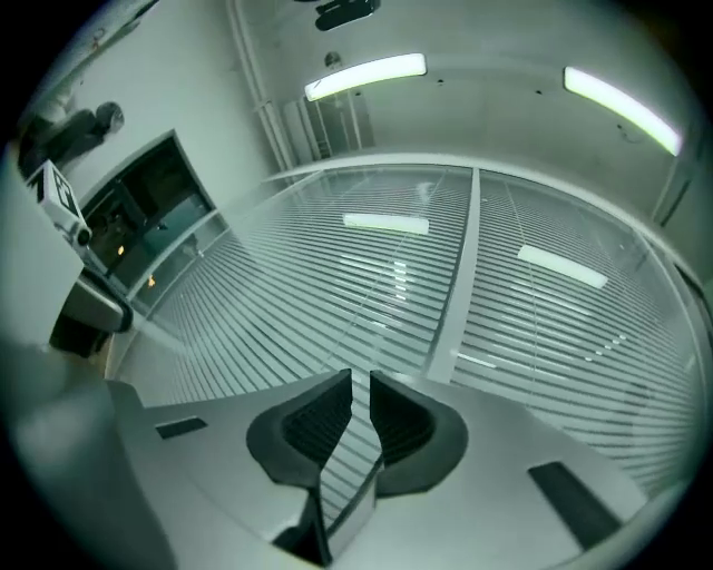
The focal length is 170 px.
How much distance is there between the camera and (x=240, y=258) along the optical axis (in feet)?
1.870

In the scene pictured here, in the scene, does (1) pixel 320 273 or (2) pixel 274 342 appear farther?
(1) pixel 320 273

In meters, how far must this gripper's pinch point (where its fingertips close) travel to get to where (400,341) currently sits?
0.191

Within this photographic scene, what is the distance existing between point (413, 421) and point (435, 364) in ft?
0.536

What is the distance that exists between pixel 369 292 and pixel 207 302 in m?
0.534

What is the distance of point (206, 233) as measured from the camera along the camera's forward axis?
38.85 inches

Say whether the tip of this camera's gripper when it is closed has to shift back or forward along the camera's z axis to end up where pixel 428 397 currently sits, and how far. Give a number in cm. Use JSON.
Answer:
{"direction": "back", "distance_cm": 3.2}

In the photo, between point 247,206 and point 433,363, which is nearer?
point 433,363

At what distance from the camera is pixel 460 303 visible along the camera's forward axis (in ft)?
0.853

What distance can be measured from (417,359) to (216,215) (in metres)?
1.997

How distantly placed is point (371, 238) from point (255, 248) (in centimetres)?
45.3

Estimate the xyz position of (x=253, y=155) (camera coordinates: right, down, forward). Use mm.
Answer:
(-1415, -1757, 1701)

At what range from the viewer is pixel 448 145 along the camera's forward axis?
139.4 cm

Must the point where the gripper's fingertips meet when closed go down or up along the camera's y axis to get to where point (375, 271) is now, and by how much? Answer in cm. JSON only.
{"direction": "up", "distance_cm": 8.7}

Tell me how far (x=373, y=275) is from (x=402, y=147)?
1835 mm

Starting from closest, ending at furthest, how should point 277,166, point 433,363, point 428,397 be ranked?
point 428,397, point 433,363, point 277,166

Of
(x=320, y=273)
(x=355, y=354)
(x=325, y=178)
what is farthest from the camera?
(x=325, y=178)

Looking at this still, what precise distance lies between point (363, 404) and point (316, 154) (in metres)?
2.588

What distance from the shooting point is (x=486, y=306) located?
265 mm

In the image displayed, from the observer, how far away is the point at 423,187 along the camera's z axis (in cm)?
67.1

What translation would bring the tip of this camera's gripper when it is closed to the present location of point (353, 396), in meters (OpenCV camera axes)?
(-0.001, 0.119, 0.126)

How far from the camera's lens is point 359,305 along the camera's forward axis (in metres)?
0.338

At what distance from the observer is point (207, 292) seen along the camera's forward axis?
1.584 feet

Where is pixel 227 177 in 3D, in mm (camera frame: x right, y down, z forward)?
(-1615, -1338, 1547)

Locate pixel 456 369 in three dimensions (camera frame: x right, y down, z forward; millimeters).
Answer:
(143, 122, 212)

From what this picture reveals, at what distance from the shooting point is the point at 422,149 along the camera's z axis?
125.8 cm

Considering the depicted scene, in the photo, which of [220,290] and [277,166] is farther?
[277,166]
